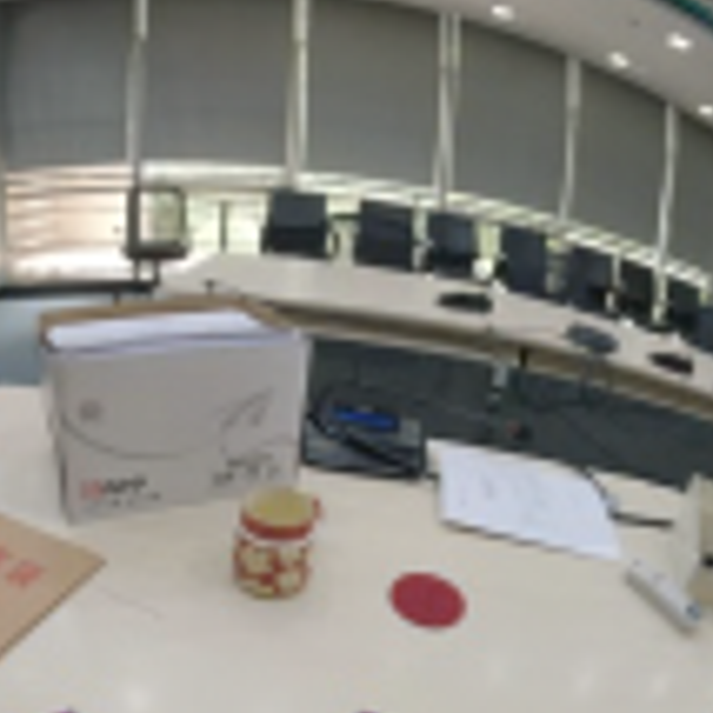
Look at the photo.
Which is at less depth: the surface at x=289, y=229 or the surface at x=569, y=329? Answer: The surface at x=569, y=329
Find the white box. Give the pixel, then the depth in m. Answer: x=169, y=409, 0.65 m
Find a red coaster and give the pixel. Answer: x=429, y=603
Estimate how far the surface at x=223, y=609 lies from the small cup seen at x=276, y=543 in the physical scene. Answer: Approximately 0.09 m
how far away is the surface at x=416, y=216 from the surface at x=43, y=269 Answer: Approximately 3.38 m
